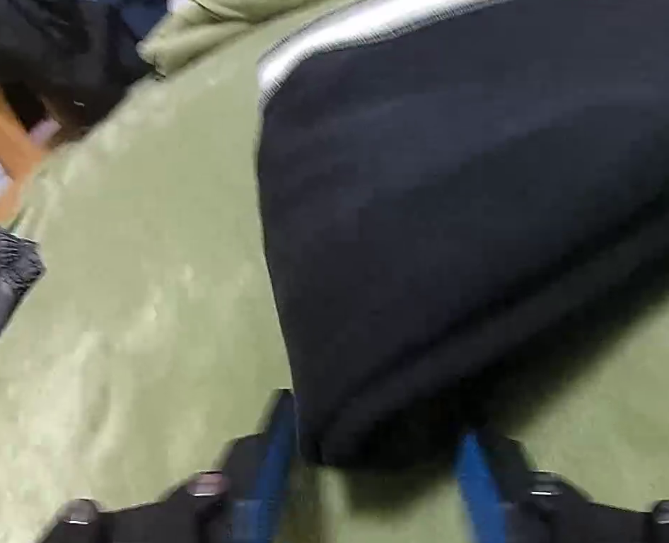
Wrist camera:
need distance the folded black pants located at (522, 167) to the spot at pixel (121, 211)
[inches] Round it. Roughly 14 inches.
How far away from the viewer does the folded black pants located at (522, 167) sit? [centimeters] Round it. Maybe 12 centimeters.
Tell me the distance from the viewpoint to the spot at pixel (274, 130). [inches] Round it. About 9 inches.
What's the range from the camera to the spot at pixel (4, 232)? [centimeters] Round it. It's about 43 centimeters away.
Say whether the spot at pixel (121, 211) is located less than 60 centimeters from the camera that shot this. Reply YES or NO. YES
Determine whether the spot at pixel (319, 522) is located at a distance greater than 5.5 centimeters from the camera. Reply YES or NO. YES
